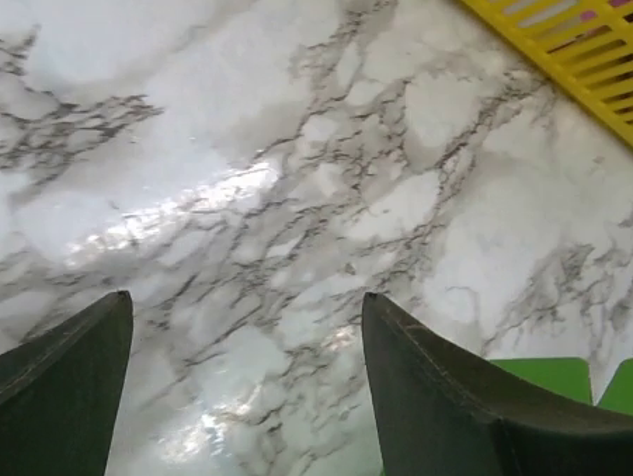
Question: In terms of distance from the camera, by what margin does the spot at pixel (625, 120) exceed the spot at pixel (38, 399), in centimetres? Leave out the unit.
Answer: 31.1

Question: What is the distance between the camera and the spot at pixel (413, 386), in centimetres? Leave out the unit.
Answer: 9.8

Question: Of the spot at pixel (28, 473) and the spot at pixel (128, 461), which sits deeper in the scene?
Answer: spot at pixel (128, 461)

Question: What distance is the spot at pixel (514, 419) from the camera at, in centimetres? Leave out the unit.
Answer: 6.7

Question: How far is the spot at pixel (155, 266) from where the picture was taken, in centimetres? Leave out the unit.
Answer: 22.2

